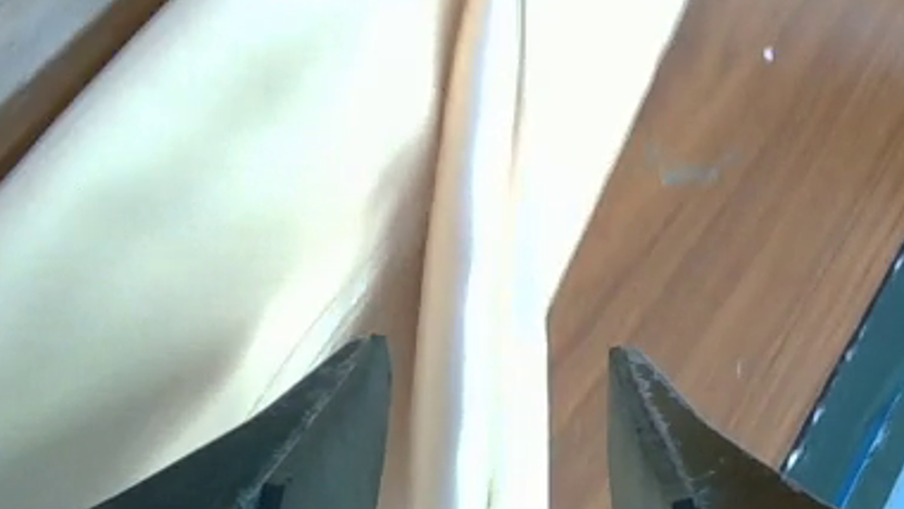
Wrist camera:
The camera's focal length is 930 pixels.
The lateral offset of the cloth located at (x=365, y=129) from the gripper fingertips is 1 in to the left.
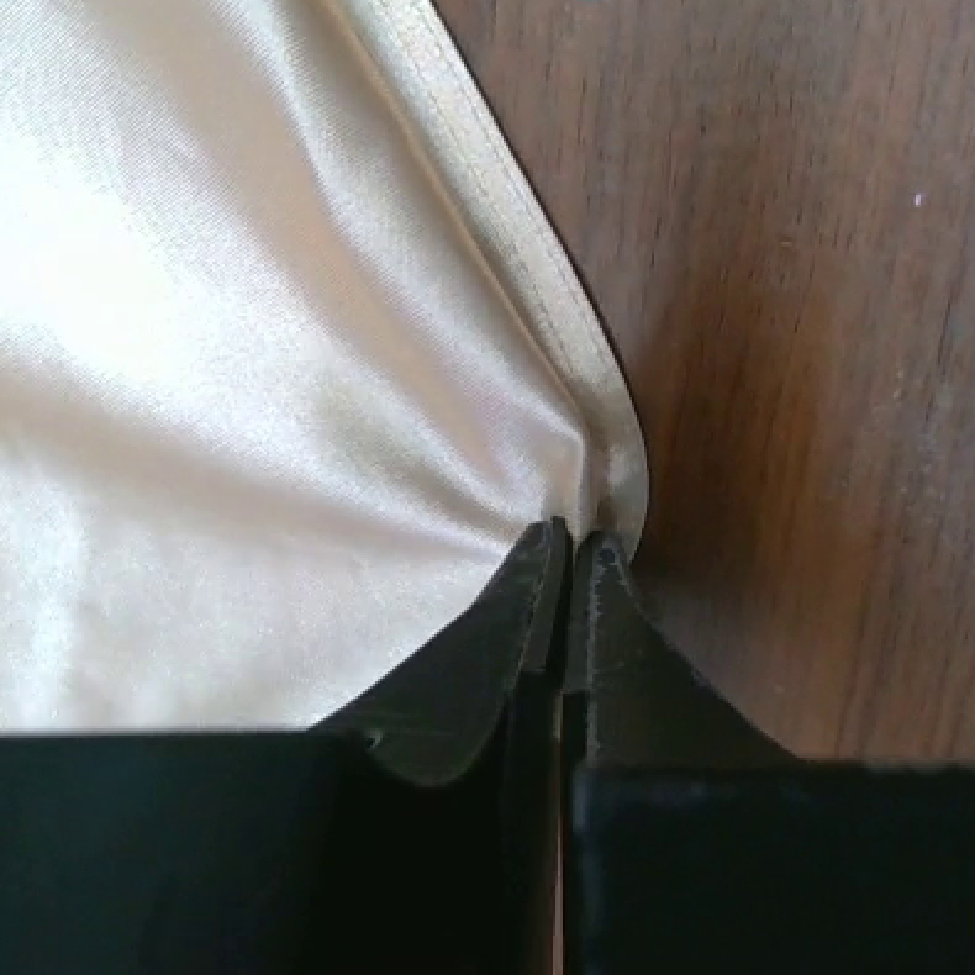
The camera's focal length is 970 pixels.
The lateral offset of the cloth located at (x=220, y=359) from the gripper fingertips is 2 in to the left.
